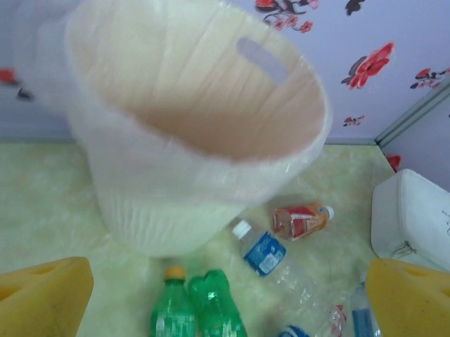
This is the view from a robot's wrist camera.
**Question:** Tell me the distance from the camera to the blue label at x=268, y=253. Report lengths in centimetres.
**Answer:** ~44.1 centimeters.

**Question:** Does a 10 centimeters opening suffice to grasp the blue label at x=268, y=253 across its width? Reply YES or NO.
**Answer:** YES.

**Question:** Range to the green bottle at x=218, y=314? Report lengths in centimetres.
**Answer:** ~37.0 centimeters.

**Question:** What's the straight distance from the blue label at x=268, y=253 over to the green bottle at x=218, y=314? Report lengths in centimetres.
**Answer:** ~12.2 centimeters.

